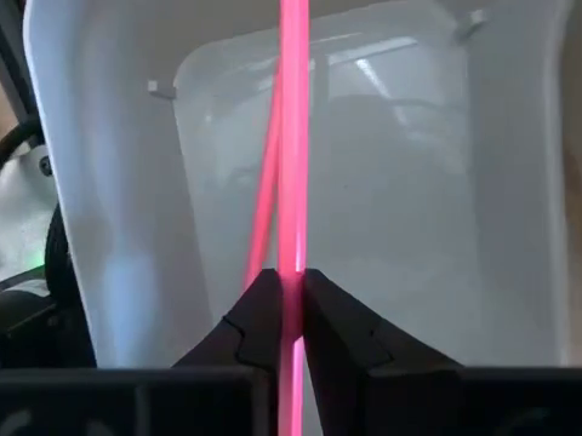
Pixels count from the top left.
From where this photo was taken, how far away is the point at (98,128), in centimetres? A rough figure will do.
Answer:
12 cm
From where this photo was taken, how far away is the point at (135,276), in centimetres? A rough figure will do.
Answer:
14 cm
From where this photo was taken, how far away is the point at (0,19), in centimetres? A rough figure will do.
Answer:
16 cm
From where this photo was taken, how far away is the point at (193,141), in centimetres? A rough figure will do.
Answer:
18 cm
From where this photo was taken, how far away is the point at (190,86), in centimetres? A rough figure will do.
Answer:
17 cm
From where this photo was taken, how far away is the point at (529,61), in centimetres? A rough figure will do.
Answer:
16 cm
